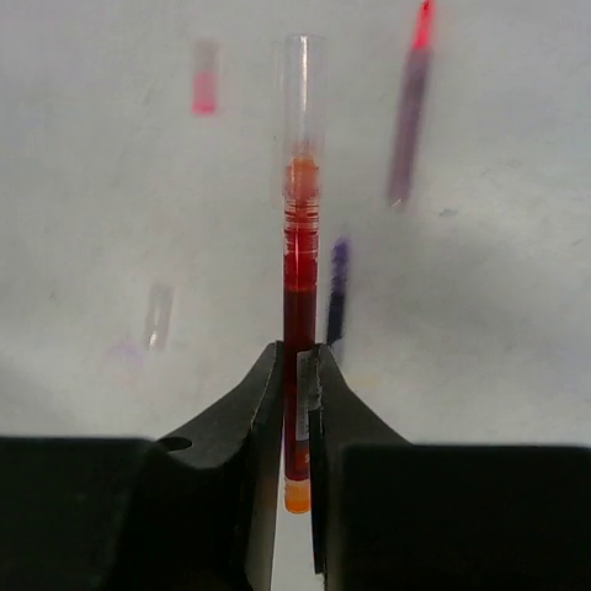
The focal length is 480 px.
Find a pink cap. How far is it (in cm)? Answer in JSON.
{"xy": [206, 92], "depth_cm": 28.6}
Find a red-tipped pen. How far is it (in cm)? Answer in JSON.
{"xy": [409, 111], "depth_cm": 25.4}
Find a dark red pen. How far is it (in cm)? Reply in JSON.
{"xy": [299, 259], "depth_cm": 13.4}
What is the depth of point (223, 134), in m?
0.286
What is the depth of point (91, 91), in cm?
30.9
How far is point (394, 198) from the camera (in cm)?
26.2
